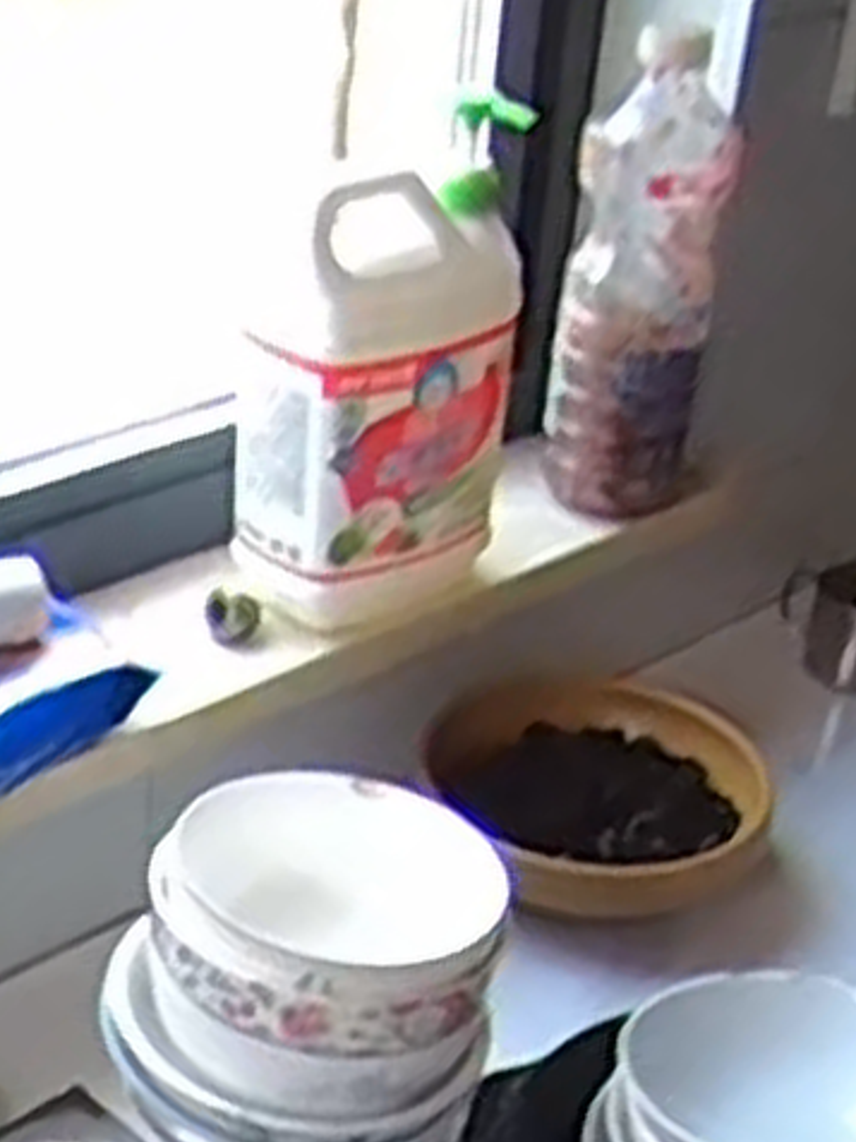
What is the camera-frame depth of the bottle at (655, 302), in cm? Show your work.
Opposite edges: (686, 23), (596, 520)
Real span parallel to the image plane: about 29.4 cm
Span in pixels = sqrt((686 - 596)^2 + (520 - 23)^2) = 505 px
Focal length: about 1910 px
Distance = focal length * real span / span in pixels = 1910 * 29.4 / 505 = 111.2 cm
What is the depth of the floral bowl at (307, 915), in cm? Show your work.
Opposite edges: (150, 901), (512, 901)
Real span parallel to the image plane: about 15.9 cm
Span in pixels = 512 - 150 = 362 px
Distance = focal length * real span / span in pixels = 1910 * 15.9 / 362 = 83.9 cm
